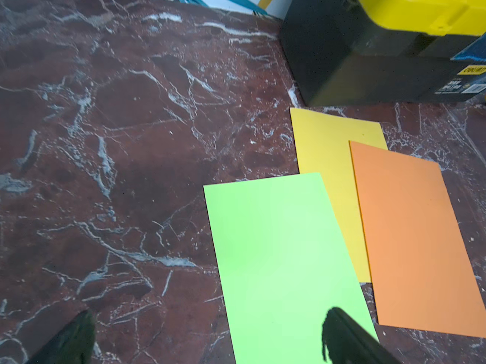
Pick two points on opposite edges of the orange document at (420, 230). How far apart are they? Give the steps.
Physical size: about 21.0 cm
Endpoints: (408, 155), (437, 331)
Apparent size = sqrt((437 - 408)^2 + (331 - 155)^2) = 178 px
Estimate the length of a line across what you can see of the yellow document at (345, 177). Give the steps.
Physical size: about 20.7 cm
Endpoints: (336, 116), (362, 282)
Apparent size = sqrt((362 - 336)^2 + (282 - 116)^2) = 168 px
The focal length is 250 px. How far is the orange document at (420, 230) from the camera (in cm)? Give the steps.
Depth = focal length * physical size / apparent size = 250 * 21.0 / 178 = 29.5 cm
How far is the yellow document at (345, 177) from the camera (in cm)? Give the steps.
Depth = focal length * physical size / apparent size = 250 * 20.7 / 168 = 30.8 cm
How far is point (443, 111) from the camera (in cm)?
42.3
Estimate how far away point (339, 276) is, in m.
0.266
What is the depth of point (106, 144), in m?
0.268
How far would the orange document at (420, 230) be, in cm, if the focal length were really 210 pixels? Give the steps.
Depth = focal length * physical size / apparent size = 210 * 21.0 / 178 = 24.8 cm
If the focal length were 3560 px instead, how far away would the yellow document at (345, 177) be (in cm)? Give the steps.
Depth = focal length * physical size / apparent size = 3560 * 20.7 / 168 = 438.6 cm
